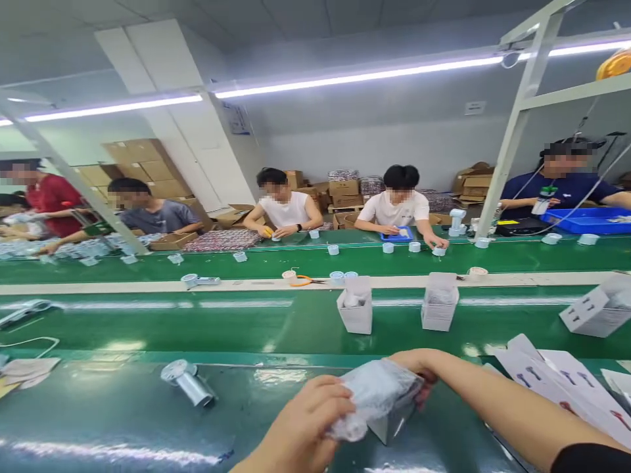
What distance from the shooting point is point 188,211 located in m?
1.972

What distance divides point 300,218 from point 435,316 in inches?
48.15

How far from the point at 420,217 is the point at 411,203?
0.458ft

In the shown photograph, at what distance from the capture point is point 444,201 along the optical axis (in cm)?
331.7

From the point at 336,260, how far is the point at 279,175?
2.424ft

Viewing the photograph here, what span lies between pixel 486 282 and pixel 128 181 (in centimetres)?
242.6

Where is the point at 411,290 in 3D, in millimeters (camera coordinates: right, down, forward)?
(400, 300, 823)

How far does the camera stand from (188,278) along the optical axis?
1025mm

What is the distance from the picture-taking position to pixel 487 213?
36.22 inches

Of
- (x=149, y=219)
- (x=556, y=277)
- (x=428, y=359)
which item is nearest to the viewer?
(x=428, y=359)

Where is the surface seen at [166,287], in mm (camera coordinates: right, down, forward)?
(-689, 314, 1074)

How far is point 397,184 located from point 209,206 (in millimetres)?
4034

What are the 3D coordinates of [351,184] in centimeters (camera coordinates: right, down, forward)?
(61.9, -116.4, 345.9)

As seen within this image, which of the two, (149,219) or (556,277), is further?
(149,219)

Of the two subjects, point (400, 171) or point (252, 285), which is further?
point (400, 171)

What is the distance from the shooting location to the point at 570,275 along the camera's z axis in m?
0.593

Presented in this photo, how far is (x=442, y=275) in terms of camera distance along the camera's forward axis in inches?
21.09

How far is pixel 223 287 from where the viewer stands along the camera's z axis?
1014mm

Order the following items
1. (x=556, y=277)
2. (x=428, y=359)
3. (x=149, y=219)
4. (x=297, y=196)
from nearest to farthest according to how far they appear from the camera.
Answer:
1. (x=428, y=359)
2. (x=556, y=277)
3. (x=297, y=196)
4. (x=149, y=219)

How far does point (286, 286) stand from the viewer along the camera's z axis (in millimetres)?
934

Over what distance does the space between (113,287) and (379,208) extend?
1532 millimetres

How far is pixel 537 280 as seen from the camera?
67.6 cm

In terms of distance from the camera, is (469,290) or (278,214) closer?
(469,290)
